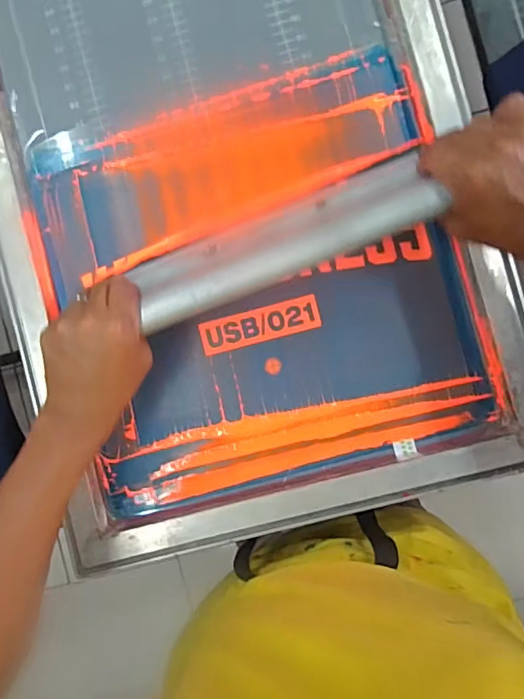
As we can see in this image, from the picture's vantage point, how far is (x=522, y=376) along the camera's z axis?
478 millimetres

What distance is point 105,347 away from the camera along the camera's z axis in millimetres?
379

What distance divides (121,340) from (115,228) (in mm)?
175

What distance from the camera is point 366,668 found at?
0.884ft

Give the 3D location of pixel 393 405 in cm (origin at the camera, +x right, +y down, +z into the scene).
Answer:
(12.3, 5.3, 50.6)

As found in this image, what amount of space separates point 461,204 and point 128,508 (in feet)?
1.331

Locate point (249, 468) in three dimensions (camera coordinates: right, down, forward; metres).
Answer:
(-0.016, 0.117, 0.511)

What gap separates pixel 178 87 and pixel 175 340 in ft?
0.839

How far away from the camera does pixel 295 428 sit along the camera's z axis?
50.9cm

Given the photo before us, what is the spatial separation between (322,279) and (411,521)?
0.270m

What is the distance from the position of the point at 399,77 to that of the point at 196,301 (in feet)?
1.010

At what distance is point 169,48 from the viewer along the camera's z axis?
0.500 m

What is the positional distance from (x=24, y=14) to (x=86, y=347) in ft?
1.238

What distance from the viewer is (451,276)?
1.664 feet

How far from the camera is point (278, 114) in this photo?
50.4 cm

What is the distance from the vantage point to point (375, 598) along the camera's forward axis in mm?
351

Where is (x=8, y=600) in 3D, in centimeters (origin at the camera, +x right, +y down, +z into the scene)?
(-17.8, 17.3, 34.8)

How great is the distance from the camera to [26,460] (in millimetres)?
379
